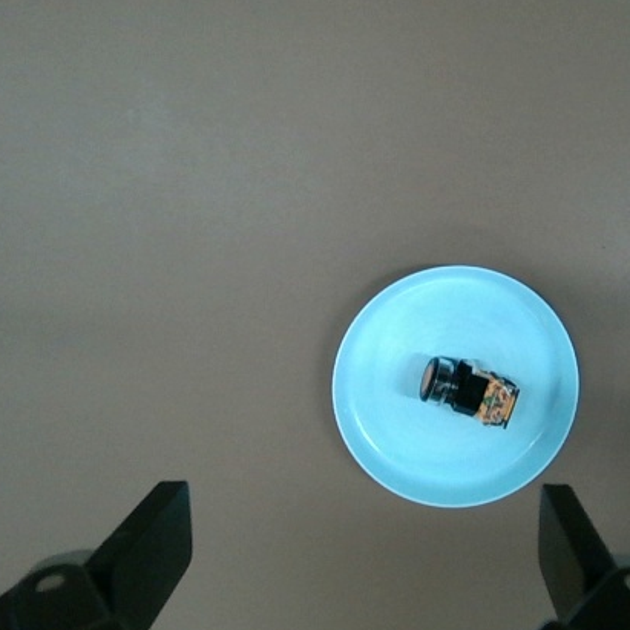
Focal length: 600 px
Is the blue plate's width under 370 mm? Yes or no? Yes
